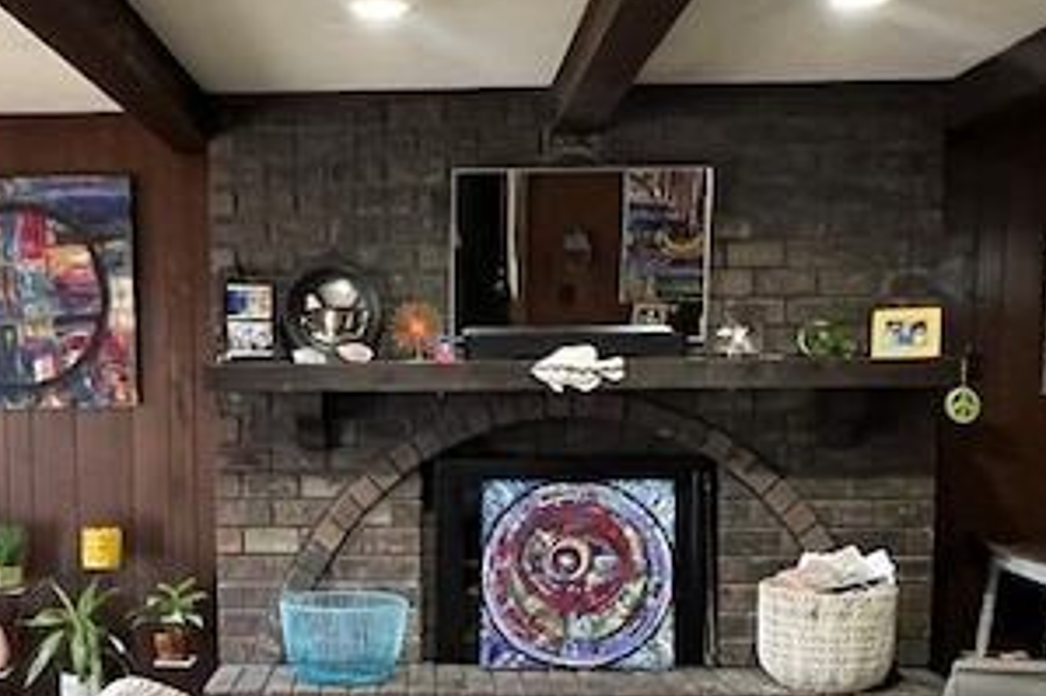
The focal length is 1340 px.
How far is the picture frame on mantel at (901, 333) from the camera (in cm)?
444.9
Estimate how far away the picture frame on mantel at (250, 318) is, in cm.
472.3
